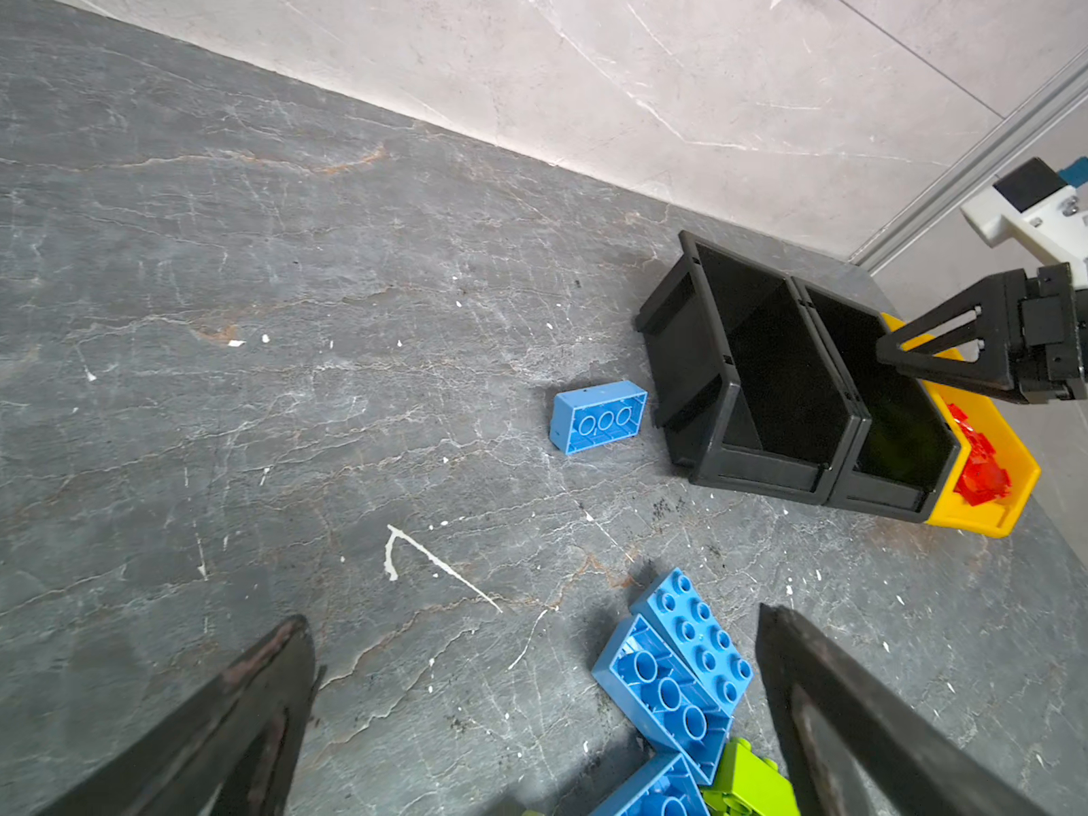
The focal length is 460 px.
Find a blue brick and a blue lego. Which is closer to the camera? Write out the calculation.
Blue brick: at (655, 689), depth ~ 22.0 cm
Blue lego: at (596, 415), depth ~ 29.4 cm
Compare the depths: 22.0 < 29.4
Closer: blue brick
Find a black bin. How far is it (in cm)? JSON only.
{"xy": [763, 420], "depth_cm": 38.9}
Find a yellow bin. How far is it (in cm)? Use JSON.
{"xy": [990, 519], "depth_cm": 40.8}
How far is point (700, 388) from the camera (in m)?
0.303
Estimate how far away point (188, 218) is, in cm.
27.7
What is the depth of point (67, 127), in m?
0.276
